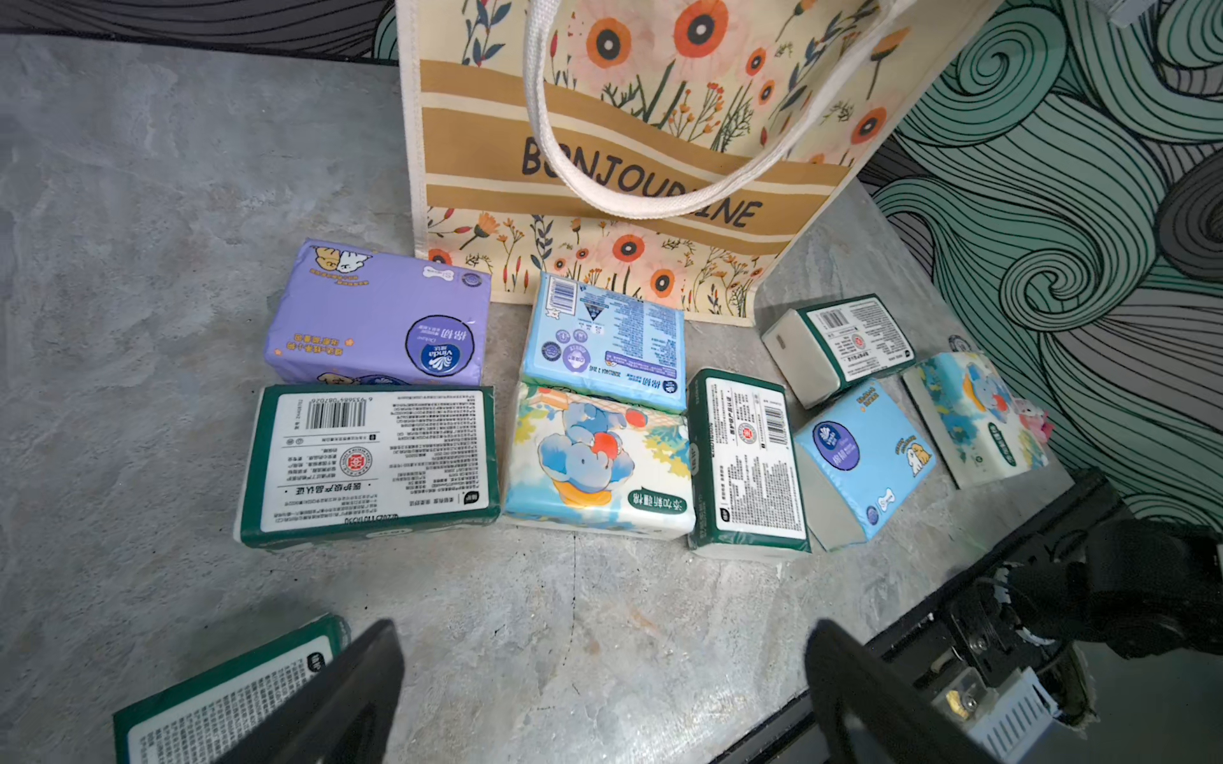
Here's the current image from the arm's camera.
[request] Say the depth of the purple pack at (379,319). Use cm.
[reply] 29.7 cm
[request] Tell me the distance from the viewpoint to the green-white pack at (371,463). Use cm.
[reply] 26.0 cm
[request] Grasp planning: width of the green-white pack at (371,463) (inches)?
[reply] 3.4 in
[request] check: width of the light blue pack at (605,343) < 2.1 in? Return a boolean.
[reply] false
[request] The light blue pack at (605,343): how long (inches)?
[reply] 5.1 in
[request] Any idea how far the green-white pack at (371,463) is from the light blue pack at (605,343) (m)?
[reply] 0.183 m
